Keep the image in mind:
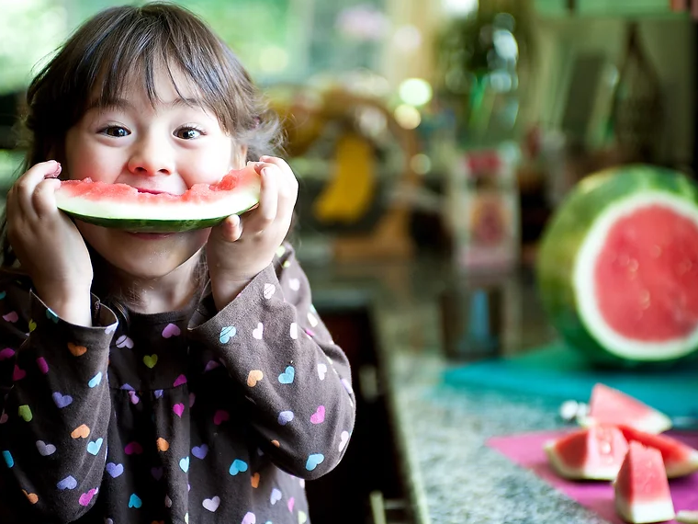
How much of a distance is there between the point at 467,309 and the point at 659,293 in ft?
1.05

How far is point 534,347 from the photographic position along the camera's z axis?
1.63 meters

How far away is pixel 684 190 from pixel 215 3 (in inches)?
148

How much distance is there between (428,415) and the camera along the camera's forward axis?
4.21 ft

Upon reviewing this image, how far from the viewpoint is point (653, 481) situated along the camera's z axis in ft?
2.93

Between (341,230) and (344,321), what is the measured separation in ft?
1.98

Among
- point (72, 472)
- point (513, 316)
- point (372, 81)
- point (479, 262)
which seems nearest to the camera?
point (72, 472)

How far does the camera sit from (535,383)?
1383 millimetres

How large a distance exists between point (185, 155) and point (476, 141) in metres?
1.56

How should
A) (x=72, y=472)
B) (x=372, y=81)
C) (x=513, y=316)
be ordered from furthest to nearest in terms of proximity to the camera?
(x=372, y=81)
(x=513, y=316)
(x=72, y=472)

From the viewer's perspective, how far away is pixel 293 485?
0.98 metres

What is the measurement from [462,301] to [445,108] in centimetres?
151

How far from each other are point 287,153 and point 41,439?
1.66 ft

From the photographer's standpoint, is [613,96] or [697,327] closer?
[697,327]

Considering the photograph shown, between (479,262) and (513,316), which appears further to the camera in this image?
(479,262)

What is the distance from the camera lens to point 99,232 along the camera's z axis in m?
0.85

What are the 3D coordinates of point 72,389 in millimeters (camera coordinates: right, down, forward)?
(-245, 113, 793)

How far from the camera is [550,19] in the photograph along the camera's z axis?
2.76 meters

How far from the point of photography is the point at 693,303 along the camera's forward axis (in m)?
1.41

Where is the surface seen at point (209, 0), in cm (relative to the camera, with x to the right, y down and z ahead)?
(-74, -138, 475)

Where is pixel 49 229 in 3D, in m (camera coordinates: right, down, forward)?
(-0.26, -0.03, 0.79)

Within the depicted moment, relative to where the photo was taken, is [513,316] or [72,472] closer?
[72,472]

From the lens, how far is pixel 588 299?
142 cm
